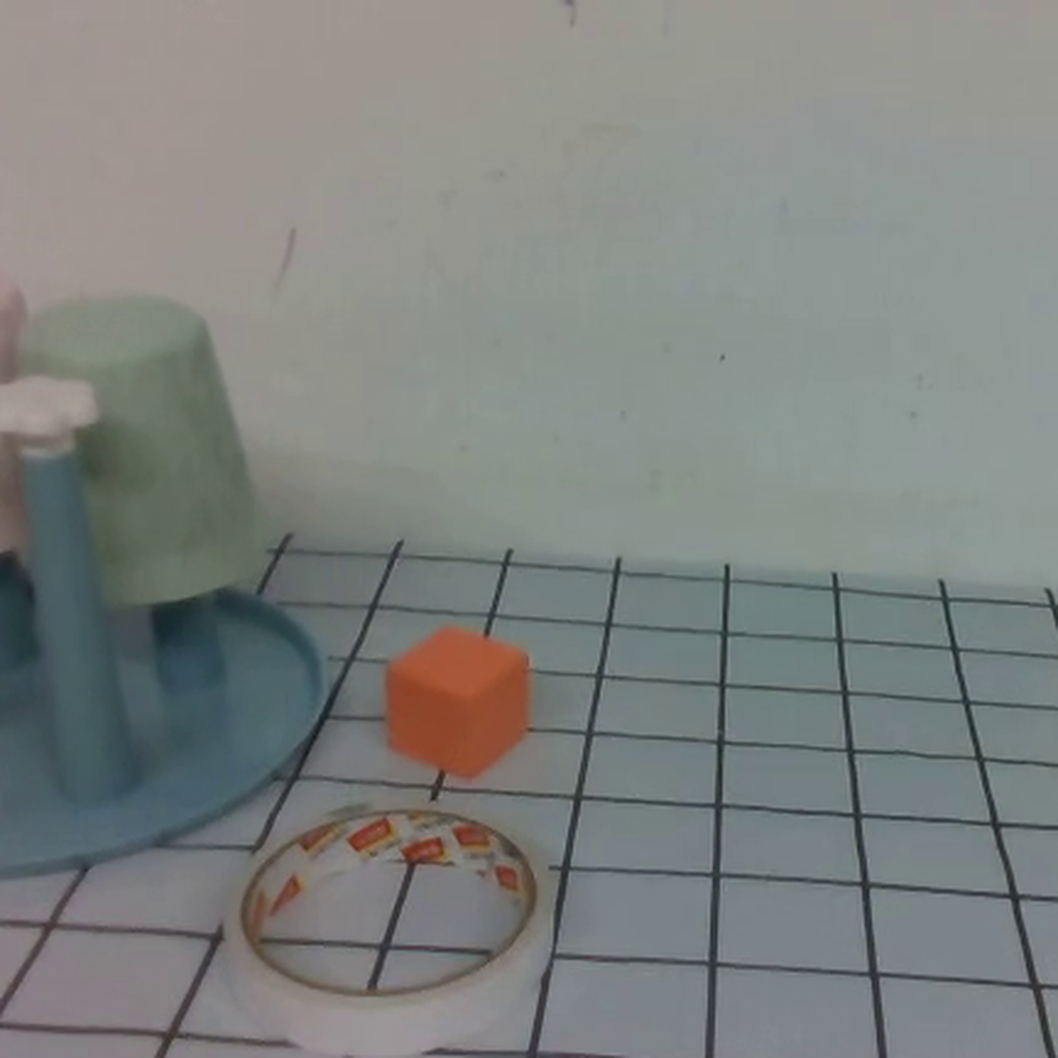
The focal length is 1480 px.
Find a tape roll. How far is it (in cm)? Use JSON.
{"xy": [348, 1022], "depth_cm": 35.0}
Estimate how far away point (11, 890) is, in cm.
39.1
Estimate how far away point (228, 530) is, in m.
0.43
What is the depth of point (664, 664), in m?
0.51
